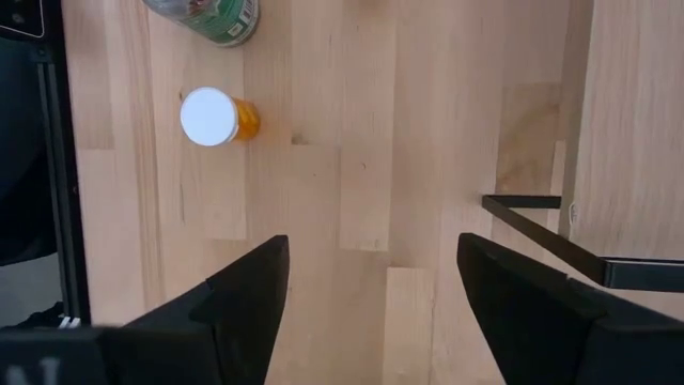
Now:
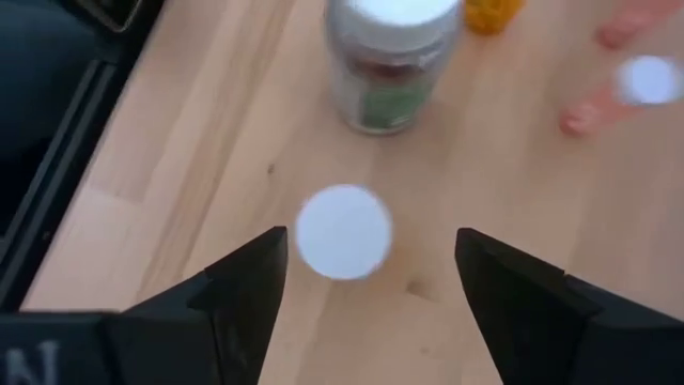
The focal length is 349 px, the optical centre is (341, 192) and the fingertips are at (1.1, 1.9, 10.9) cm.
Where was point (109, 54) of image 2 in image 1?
[44, 55]
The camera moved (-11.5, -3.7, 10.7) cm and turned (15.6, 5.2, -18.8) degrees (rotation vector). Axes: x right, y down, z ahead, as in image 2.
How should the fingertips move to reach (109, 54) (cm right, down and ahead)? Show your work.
Same point in image 1: (44, 55)
Lens distortion: small
Without the rotation = (44, 55) rotated by (-15.6, -5.2, 18.8) degrees = (65, 60)
Parallax in x = 65 - 109 = -44 px
Pixels from centre = 65 - 341 = -276 px
Depth = (focal length × move right - pixels from centre × move ahead) / parallax = (349 × (-11.5) - (-276) × 10.7) / (-44) = (-4013.5 - (-2953.2)) / (-44) = -1060.3 / (-44) = 24.1 cm
Right of the camera ≈ -16.2 cm
Down from the camera ≈ -9.7 cm
Offset = (right, down, depth) - fingertips = (-16.2, -9.7, 24.1) - (1.1, 1.9, 10.9) = (-17.3, -11.6, 13.2) cm
Between the fingers? no
